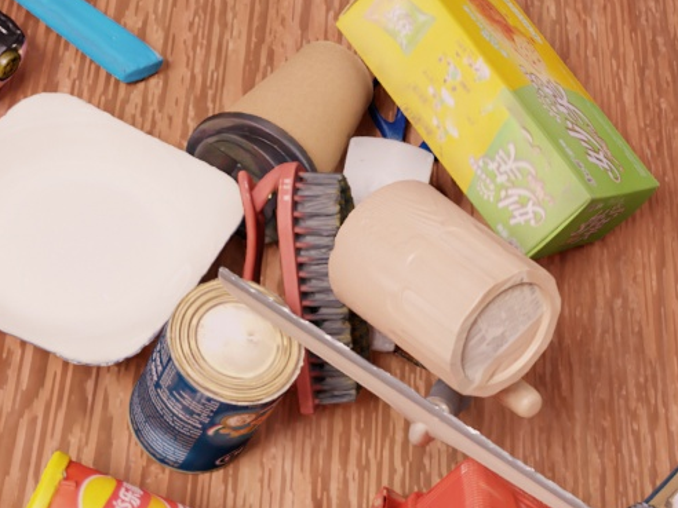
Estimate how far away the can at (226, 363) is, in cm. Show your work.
Opposite edges: (258, 314), (150, 456)
Physical span across the view ≈ 10.0 cm
Span in the image = √((258 - 150)² + (456 - 314)²) = 178 px
Focal length ≈ 1260 px
Distance = focal length · physical span / span in the image = 1260 · 10.0 / 178 = 70.8 cm
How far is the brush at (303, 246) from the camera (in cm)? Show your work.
Opposite edges: (294, 162), (305, 414)
Physical span across the view ≈ 15.0 cm
Span in the image = √((305 - 294)² + (414 - 162)²) = 252 px
Distance = focal length · physical span / span in the image = 1260 · 15.0 / 252 = 75.0 cm
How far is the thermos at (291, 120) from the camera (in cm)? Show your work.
Opposite edges: (228, 177), (370, 72)
Physical span across the view ≈ 11.4 cm
Span in the image = √((370 - 228)² + (177 - 72)²) = 177 px
Distance = focal length · physical span / span in the image = 1260 · 11.4 / 177 = 81.2 cm
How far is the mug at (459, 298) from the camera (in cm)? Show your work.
Opposite edges: (333, 242), (540, 395)
Physical span across the view ≈ 14.3 cm
Span in the image = √((540 - 333)² + (395 - 242)²) = 257 px
Distance = focal length · physical span / span in the image = 1260 · 14.3 / 257 = 70.1 cm
